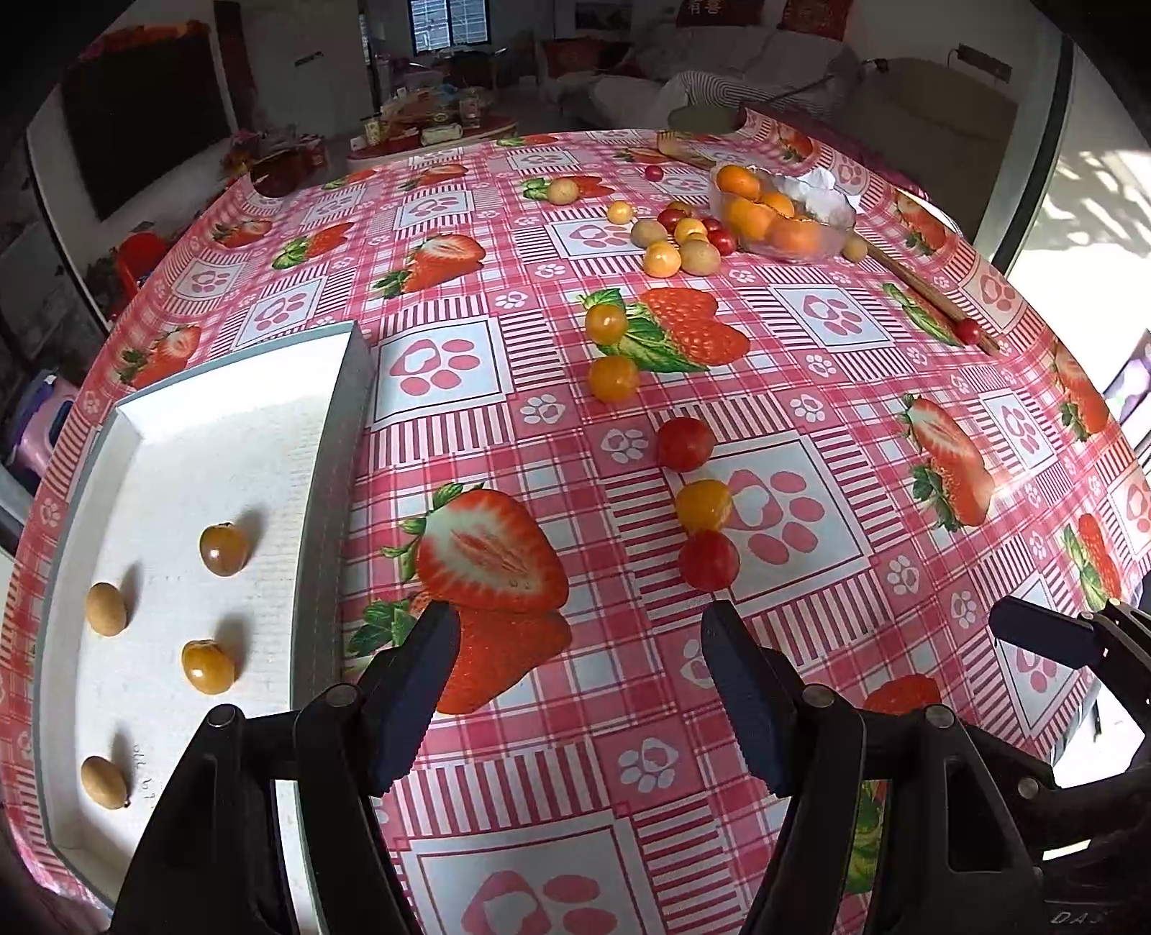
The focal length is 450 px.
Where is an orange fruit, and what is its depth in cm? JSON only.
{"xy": [733, 180], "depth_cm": 26.9}
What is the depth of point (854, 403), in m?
0.20
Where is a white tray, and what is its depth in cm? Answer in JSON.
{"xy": [249, 439], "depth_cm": 18.8}
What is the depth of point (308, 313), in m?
0.25
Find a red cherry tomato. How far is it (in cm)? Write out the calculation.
Pixel: (685, 443)
Opposite edges: (686, 416), (686, 472)
Apparent size = 472 − 416 = 56 px
Physical size ≈ 2.2 cm
Depth = focal length × physical size ÷ apparent size = 450 × 2.2 ÷ 56 = 17.7 cm
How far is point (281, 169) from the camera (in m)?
1.97
